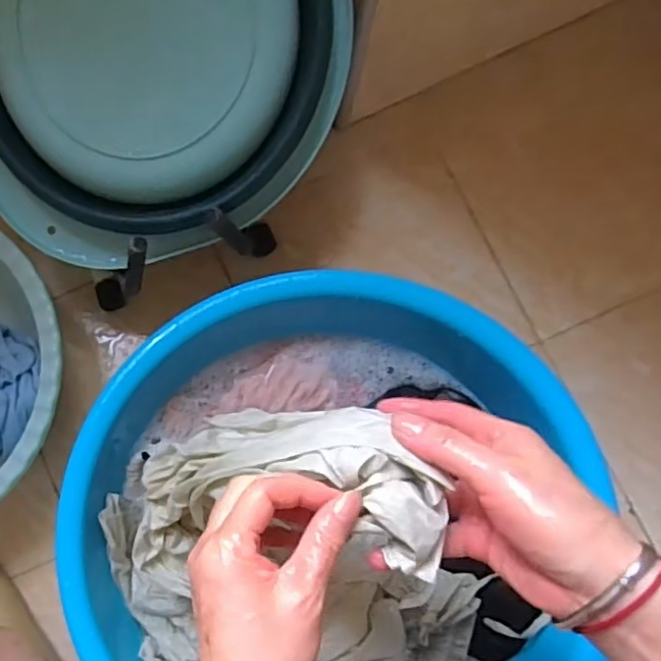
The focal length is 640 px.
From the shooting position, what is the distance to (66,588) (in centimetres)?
51.8

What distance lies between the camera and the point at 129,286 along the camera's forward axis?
2.067 ft

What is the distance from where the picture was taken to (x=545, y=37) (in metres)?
0.910

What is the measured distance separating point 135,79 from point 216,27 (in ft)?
0.274

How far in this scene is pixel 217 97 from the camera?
23.61 inches

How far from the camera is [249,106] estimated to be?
605 mm

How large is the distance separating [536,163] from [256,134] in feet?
1.282

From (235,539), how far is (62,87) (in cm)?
47.4

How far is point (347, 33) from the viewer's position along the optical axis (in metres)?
0.644

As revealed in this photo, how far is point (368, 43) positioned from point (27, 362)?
1.624 feet

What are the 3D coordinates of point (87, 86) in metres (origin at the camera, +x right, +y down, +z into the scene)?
(-0.229, -0.218, 0.585)

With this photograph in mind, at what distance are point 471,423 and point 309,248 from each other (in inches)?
19.05

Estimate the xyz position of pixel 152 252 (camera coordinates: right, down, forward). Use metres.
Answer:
(-0.185, -0.074, 0.629)

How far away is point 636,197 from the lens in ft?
2.817

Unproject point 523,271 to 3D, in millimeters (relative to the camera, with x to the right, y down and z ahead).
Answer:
(209, -58, 827)

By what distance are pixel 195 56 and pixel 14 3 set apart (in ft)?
0.543

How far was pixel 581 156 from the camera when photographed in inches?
34.19

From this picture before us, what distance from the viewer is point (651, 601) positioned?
287mm
